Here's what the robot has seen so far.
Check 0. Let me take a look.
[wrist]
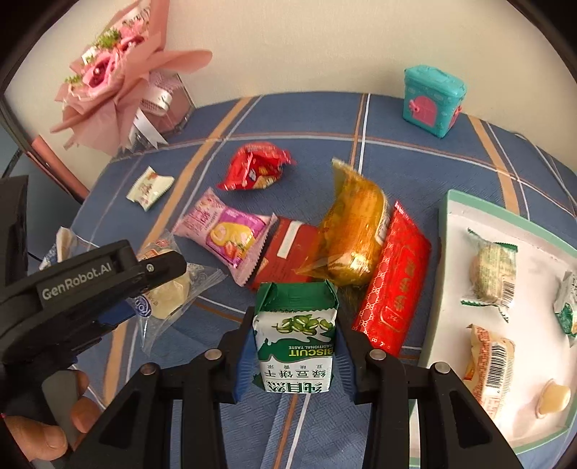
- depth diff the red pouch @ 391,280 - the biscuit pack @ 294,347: 39 millimeters
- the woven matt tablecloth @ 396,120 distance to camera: 251 millimeters
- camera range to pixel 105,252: 69 millimeters
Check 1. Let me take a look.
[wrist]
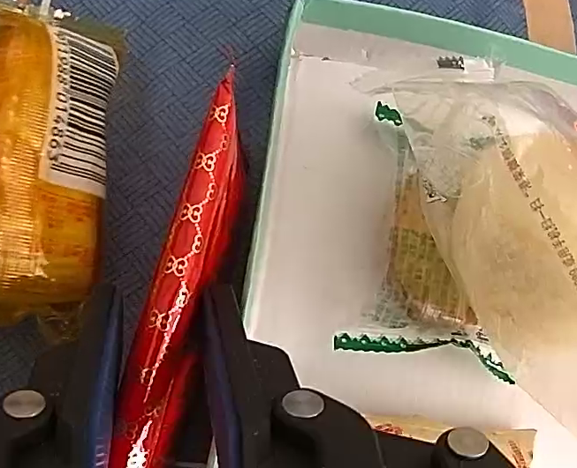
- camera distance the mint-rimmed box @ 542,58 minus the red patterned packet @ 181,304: 54 millimeters
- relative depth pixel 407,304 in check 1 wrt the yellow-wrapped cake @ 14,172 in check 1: 36 millimeters
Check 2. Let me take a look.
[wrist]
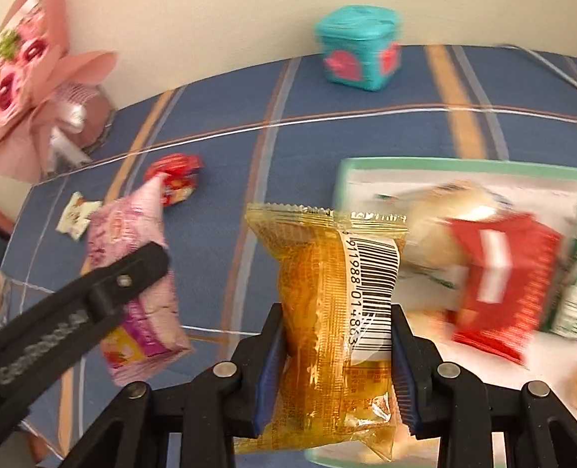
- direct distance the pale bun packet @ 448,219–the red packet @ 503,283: 49 millimeters
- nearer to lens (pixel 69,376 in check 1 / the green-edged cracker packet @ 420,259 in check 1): Pixel 69,376 in check 1
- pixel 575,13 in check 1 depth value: 203 millimeters
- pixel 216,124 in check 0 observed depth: 330 millimeters
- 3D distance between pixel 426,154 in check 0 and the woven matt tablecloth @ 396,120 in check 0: 84 millimeters
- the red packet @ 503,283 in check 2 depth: 136 millimeters
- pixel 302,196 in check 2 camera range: 276 millimeters
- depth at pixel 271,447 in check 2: 94 millimeters
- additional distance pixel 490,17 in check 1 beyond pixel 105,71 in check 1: 56 millimeters
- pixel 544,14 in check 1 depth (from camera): 200 millimeters
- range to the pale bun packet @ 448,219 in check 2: 147 millimeters
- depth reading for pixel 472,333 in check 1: 148 millimeters
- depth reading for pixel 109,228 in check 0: 285 millimeters
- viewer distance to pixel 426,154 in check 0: 213 millimeters
